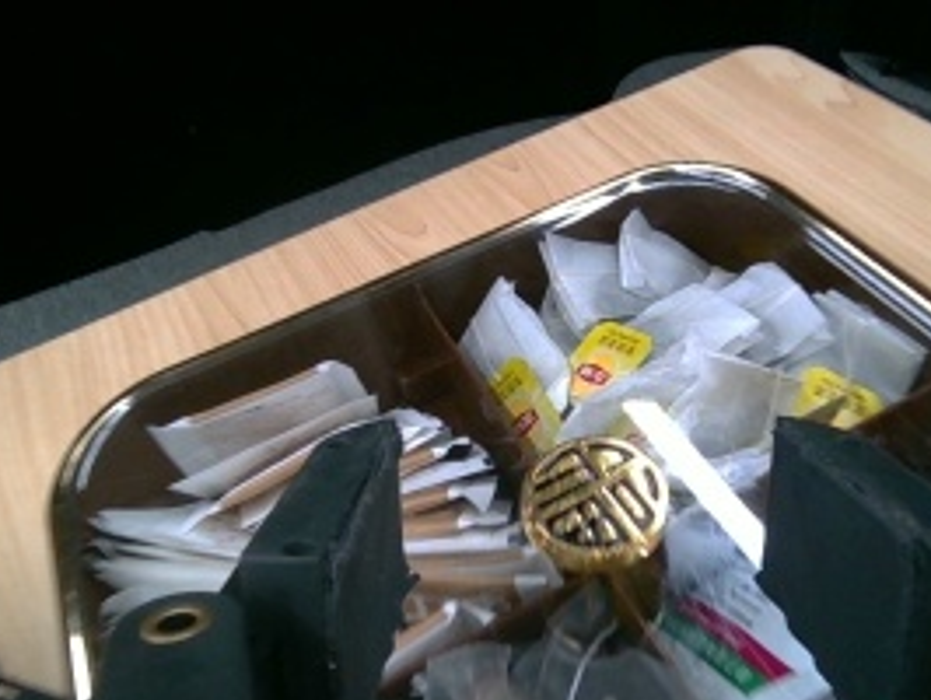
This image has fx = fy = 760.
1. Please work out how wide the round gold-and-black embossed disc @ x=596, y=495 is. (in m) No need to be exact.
It measures about 0.03 m.
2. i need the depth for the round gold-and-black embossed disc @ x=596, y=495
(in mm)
168 mm from the camera.
